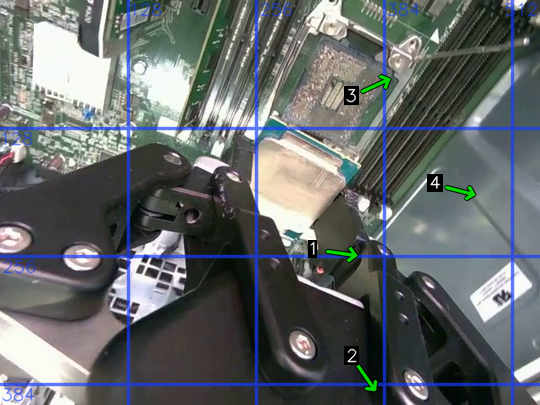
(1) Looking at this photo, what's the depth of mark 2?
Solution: 6.8 cm.
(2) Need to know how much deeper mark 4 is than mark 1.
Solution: 8.1 cm.
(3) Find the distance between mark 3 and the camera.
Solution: 21.2 cm.
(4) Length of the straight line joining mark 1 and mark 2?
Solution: 5.8 cm.
